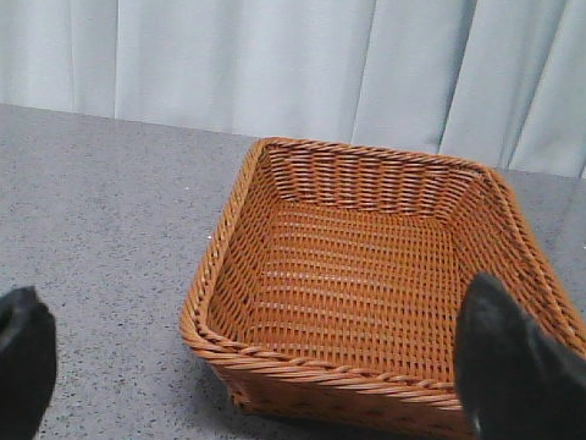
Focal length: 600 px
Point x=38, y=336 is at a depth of 91 mm.
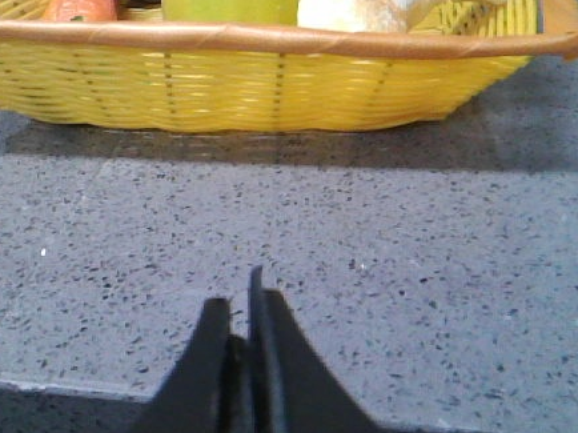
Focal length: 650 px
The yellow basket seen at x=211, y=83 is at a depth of 274 mm.
